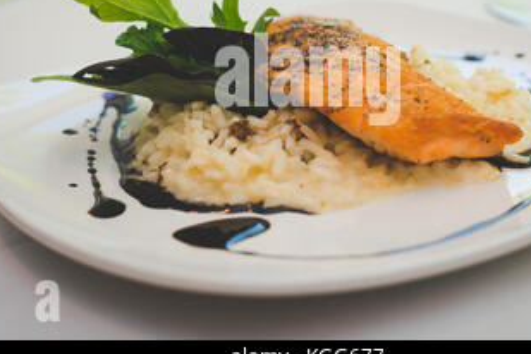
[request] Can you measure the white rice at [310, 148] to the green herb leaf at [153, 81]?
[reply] 84 mm
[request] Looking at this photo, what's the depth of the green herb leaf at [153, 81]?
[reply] 546 mm
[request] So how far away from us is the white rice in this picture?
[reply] 524 mm
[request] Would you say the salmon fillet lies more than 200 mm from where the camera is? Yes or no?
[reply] Yes
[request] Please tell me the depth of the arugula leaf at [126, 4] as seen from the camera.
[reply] 569 mm
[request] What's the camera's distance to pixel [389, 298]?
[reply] 468 mm
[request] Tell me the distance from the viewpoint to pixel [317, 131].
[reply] 540 mm
